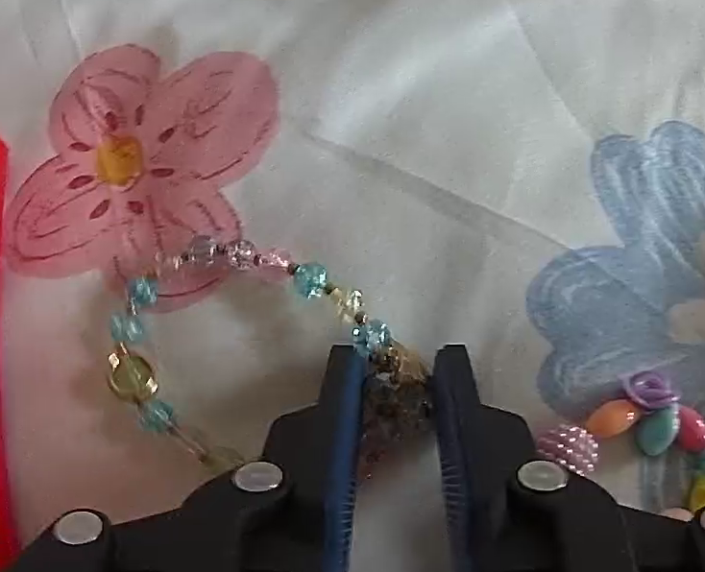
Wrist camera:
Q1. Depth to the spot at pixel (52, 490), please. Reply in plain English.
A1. Roughly 0.118 m.

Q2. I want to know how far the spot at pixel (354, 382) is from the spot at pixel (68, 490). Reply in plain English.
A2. It's about 0.072 m.

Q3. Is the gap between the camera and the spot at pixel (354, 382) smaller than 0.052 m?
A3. no

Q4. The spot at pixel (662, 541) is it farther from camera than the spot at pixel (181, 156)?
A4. no

